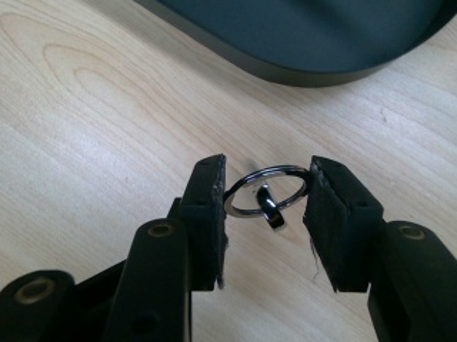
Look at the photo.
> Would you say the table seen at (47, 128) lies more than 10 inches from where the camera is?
No
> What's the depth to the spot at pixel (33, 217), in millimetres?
Looks like 177 millimetres.
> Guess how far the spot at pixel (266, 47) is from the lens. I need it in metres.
Depth: 0.164 metres.
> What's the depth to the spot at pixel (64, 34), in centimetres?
I'd estimate 17.1 centimetres.
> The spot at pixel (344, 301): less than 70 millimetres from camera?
No
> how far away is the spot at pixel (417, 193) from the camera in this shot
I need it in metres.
Roughly 0.164 metres.
